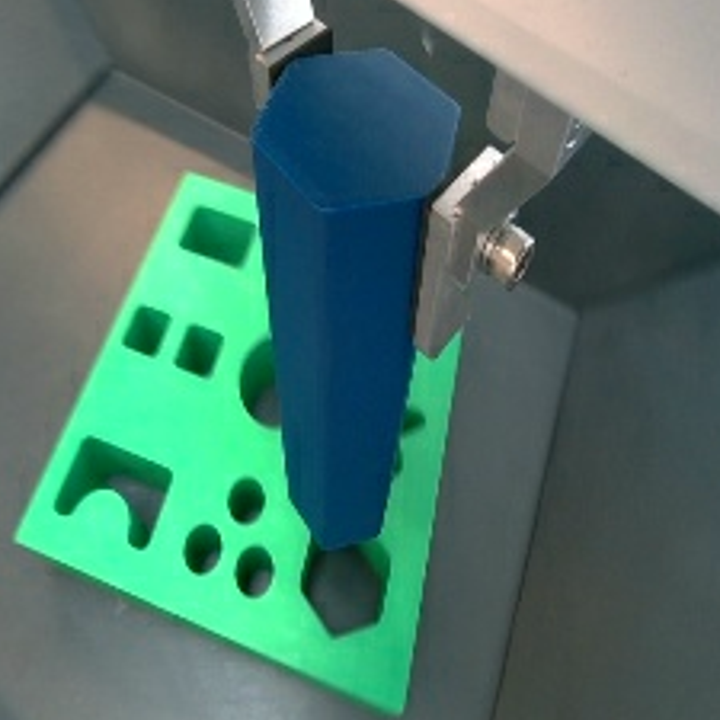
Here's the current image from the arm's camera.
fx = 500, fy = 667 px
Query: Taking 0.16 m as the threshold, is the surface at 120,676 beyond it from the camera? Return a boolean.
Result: True
